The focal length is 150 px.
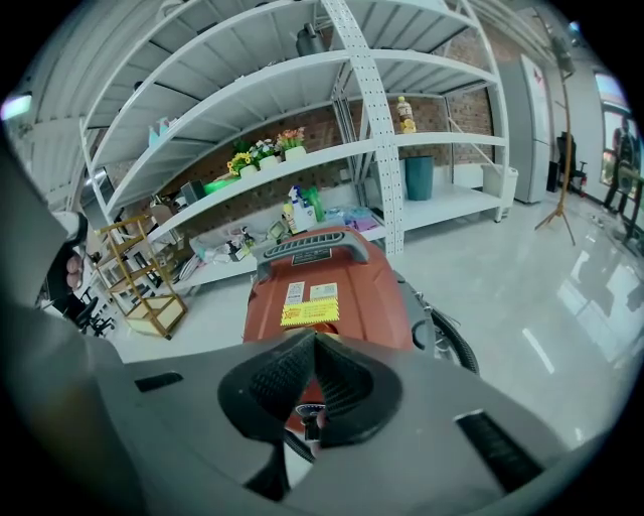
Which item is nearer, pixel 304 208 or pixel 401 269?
pixel 401 269

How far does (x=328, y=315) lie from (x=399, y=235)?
2.584 feet

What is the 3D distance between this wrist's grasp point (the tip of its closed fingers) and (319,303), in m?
0.05

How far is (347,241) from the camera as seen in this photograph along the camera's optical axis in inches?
6.62

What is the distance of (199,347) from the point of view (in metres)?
0.67

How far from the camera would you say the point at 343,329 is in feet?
0.42

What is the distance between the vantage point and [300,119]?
937 mm

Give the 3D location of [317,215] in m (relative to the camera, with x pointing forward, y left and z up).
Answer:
(1.043, -0.003, 0.299)

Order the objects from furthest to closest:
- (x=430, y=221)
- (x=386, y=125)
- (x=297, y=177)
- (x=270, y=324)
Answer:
1. (x=297, y=177)
2. (x=430, y=221)
3. (x=386, y=125)
4. (x=270, y=324)

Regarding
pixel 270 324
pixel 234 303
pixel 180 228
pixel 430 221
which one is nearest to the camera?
pixel 270 324

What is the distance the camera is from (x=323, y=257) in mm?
212

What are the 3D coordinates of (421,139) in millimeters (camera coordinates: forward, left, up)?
(519, -486, 552)

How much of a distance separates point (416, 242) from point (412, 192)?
35.2 cm

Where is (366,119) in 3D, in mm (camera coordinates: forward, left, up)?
(553, -236, 656)

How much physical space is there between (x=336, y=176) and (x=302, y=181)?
296mm

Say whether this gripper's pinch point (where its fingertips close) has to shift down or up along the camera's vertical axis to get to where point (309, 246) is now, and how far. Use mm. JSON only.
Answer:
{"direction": "up", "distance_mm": 66}

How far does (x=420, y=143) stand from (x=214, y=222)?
175.3 cm

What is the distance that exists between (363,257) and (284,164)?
0.61 meters

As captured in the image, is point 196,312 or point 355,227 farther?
point 196,312

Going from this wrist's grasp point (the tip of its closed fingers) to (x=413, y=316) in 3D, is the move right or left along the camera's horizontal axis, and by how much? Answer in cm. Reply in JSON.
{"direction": "right", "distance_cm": 13.6}

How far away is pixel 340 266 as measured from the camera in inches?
7.48

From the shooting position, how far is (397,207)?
27.07 inches

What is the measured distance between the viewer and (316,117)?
3.062 ft

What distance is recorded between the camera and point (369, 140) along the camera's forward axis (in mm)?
533

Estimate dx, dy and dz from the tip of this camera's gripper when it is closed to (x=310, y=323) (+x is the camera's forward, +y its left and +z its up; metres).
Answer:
(0.035, -0.001, -0.011)

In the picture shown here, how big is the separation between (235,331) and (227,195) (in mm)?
701

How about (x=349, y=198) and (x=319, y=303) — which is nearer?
(x=319, y=303)
